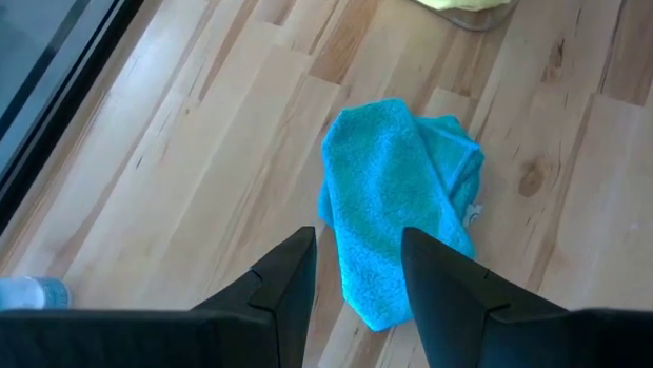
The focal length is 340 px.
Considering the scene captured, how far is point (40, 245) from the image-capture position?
14.10 inches

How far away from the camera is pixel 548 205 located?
290mm

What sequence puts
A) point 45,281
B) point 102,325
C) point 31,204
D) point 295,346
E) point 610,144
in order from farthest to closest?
point 31,204 → point 45,281 → point 610,144 → point 295,346 → point 102,325

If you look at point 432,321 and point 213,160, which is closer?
point 432,321

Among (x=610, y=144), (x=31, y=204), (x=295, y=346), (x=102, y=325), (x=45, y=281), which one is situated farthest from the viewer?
(x=31, y=204)

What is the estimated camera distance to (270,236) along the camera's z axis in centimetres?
32.2

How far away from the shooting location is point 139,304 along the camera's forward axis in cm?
32.6

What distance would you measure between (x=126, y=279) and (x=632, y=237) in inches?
17.89

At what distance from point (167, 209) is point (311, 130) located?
0.165m

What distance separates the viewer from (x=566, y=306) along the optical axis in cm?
27.0

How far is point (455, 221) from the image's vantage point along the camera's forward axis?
277mm

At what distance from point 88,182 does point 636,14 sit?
1.888ft

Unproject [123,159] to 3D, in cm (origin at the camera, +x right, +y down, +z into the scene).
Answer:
(-21.8, -2.6, 36.7)

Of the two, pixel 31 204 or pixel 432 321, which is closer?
pixel 432 321

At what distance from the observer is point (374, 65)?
0.348 metres

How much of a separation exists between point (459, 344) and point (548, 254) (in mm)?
266

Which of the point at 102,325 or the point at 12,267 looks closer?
the point at 102,325

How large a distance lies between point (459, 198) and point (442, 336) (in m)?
0.226

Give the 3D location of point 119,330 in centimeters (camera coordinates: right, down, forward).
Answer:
(-2.1, 1.5, 3.4)

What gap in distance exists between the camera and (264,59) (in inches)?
14.57

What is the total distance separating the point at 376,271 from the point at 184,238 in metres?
0.189

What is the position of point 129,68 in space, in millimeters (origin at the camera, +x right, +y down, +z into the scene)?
(-228, -134, 395)

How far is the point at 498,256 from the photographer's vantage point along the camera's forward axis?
0.940 ft
